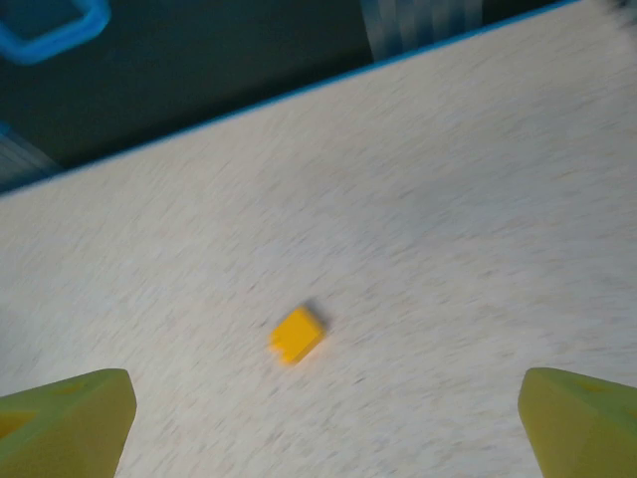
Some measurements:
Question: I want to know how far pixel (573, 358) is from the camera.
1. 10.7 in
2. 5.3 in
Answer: 1.

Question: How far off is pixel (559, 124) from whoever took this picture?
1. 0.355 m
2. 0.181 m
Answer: 1.

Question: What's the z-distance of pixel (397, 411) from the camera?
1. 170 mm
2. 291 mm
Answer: 2.

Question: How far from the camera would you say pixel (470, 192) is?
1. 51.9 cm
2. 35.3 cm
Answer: 2.

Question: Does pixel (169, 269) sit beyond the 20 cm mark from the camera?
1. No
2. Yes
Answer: 2.

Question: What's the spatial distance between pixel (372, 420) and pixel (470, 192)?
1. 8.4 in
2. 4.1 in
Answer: 1.

